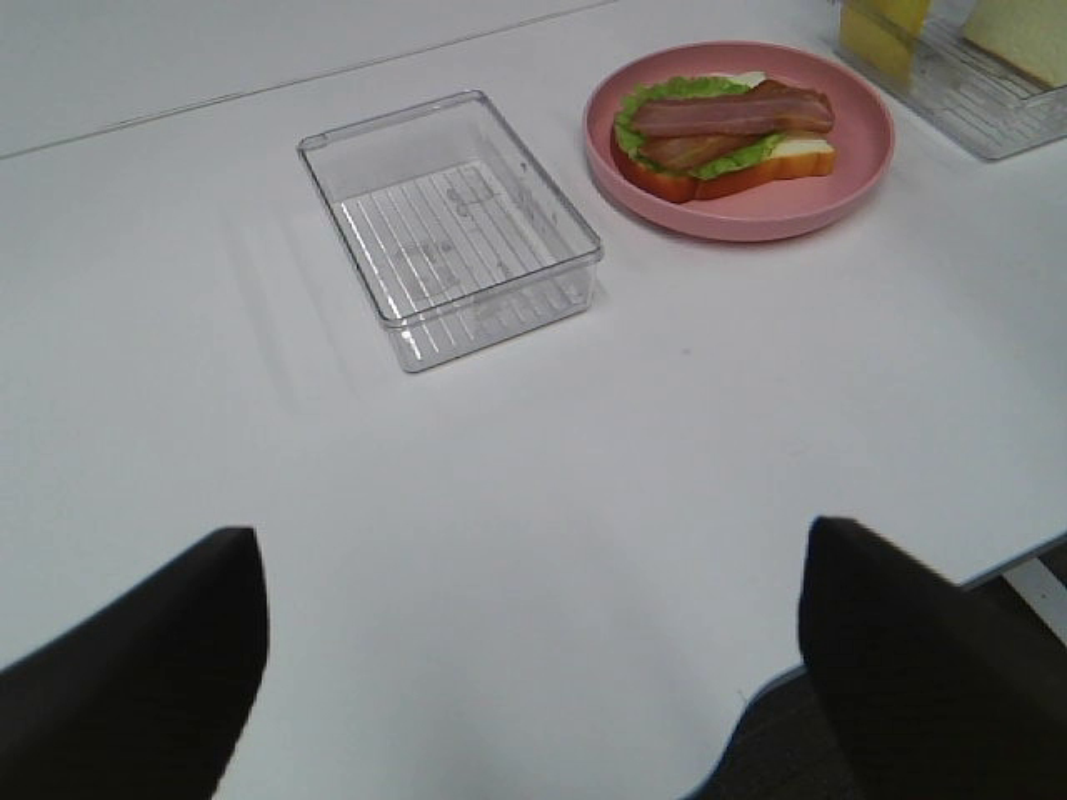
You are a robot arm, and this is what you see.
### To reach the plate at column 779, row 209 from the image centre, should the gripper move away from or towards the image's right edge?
Towards

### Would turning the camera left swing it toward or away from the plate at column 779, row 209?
Away from

